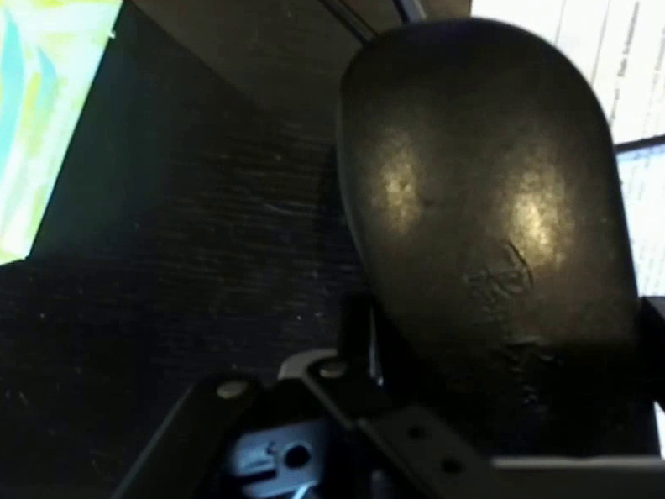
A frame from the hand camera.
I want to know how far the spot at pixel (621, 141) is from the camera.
22.7 centimetres
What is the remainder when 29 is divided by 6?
The remainder is 5.
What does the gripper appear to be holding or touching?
It appears to be touching a dark, rounded case that looks like a glasses case.
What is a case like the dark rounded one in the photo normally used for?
It is normally used for storing and protecting a pair of glasses.
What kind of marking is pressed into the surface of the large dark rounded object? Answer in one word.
Lettering
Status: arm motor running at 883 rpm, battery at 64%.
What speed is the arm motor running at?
The arm motor is running at 883 rpm.
